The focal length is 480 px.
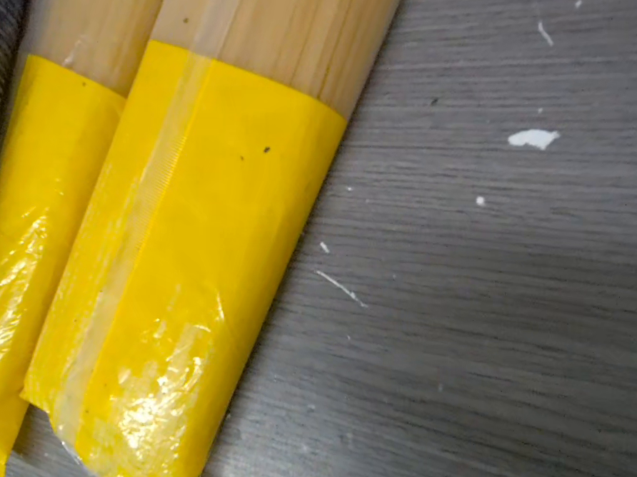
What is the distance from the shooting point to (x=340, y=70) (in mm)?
155

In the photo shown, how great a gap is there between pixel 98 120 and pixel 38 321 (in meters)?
0.079

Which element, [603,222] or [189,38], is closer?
[603,222]

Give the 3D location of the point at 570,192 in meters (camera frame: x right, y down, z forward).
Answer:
(0.073, -0.012, 0.147)

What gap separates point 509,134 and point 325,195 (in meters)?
0.061

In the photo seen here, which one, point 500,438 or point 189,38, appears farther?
point 189,38

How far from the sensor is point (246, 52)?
0.519ft

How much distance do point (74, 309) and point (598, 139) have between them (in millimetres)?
181

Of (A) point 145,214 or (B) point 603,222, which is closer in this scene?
(B) point 603,222

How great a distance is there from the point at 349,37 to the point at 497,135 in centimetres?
5.4

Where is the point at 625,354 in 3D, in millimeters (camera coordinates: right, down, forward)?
(84, 31, 137)

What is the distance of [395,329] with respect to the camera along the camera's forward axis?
157 mm

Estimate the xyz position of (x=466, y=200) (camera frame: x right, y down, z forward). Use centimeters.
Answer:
(4.6, -1.0, 15.6)

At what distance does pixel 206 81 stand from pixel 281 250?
59 mm

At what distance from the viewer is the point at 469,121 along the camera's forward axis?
159 mm

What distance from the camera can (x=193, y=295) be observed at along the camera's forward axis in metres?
0.156

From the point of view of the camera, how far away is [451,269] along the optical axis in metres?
0.154

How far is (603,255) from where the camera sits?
14.2cm

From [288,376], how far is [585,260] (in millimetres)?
98

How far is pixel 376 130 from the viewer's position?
168 millimetres

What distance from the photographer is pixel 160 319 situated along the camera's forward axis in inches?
6.23
